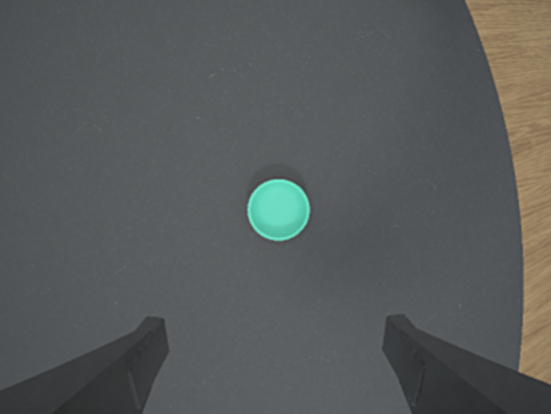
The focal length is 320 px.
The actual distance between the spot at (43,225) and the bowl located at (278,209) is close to 37.0 centimetres.
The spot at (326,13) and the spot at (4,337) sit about 81.1 centimetres from each other.
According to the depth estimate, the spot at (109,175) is 40.5 centimetres from the camera.
